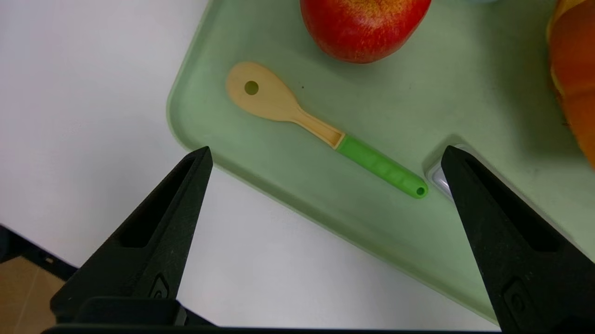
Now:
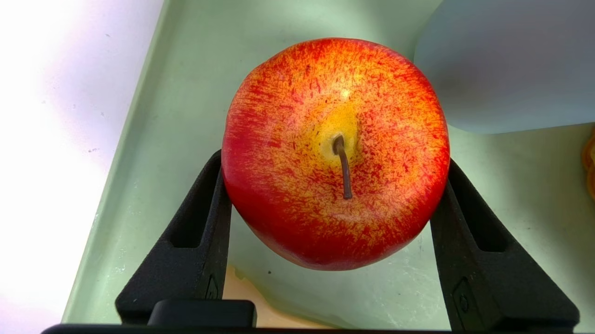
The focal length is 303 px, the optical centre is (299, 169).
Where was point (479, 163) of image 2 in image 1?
[474, 32]
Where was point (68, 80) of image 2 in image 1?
out of view
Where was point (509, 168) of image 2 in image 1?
[497, 39]
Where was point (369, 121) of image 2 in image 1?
out of view
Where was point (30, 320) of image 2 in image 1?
[149, 92]
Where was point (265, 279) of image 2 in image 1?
[301, 91]
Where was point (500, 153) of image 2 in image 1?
[492, 26]
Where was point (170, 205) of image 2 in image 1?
[246, 28]
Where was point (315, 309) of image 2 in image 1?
[330, 118]
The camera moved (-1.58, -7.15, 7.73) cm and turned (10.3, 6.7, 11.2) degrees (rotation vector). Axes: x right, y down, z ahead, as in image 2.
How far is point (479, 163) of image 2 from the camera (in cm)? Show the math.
Same point in image 1: (474, 32)
Lens distortion: small
Corrected for the turn = (474, 32) rotated by (-10.3, -6.7, -11.2) degrees = (399, 74)
Disparity in y = 74 - 163 = -89 px
Pixels from centre = 74 - 169 = -95 px
Depth = (focal length × move down - pixels from centre × move ahead) / disparity = (303 × (-7.15) - (-95) × 7.73) / (-89) = (-2166.45 - (-734.35)) / (-89) = -1432.1 / (-89) = 16.1 cm
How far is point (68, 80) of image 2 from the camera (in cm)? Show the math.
Same point in image 1: out of view, so can't triangulate
Depth ≈ 15.8 cm
